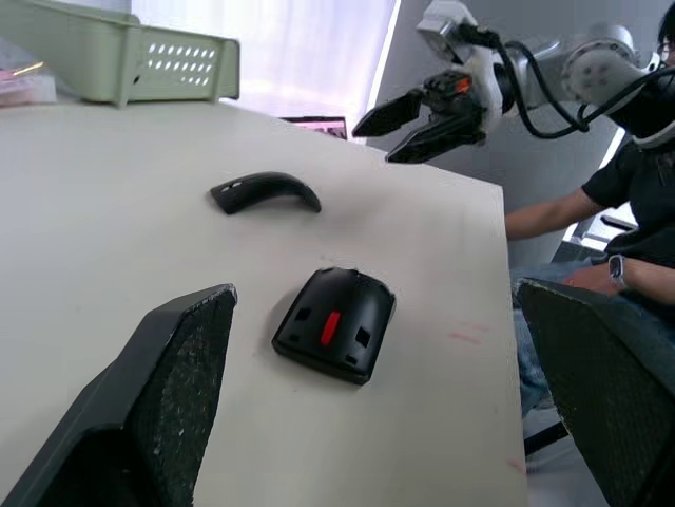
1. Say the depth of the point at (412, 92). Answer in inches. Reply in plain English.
The point at (412, 92) is at a depth of 16.1 in.
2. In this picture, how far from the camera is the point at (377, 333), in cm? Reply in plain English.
Measured from the camera, the point at (377, 333) is 24.4 cm away.
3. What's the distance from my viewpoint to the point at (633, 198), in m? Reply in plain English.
The camera is separated from the point at (633, 198) by 0.991 m.
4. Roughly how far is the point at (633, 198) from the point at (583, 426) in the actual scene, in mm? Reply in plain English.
distance from the point at (633, 198) to the point at (583, 426) is roughly 1134 mm
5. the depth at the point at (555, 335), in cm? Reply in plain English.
The camera is separated from the point at (555, 335) by 8.7 cm.
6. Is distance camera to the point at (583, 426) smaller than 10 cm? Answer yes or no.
yes
